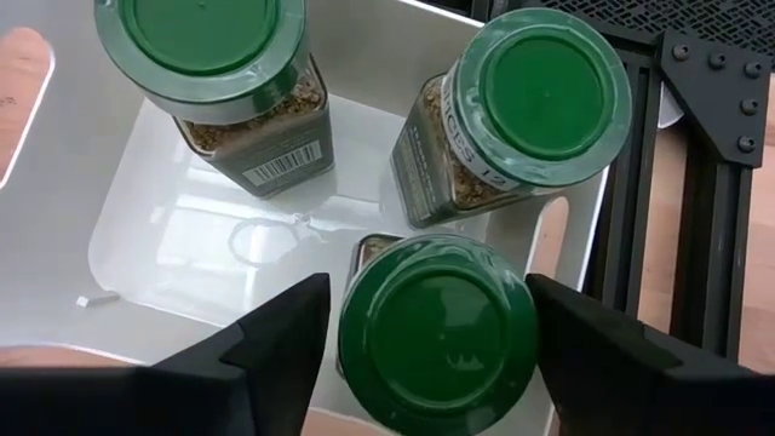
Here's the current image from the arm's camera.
Is the green-lidded jar seen at <438, 330> less than 0.014 meters away from the gripper tips or not? Yes or no? Answer: No
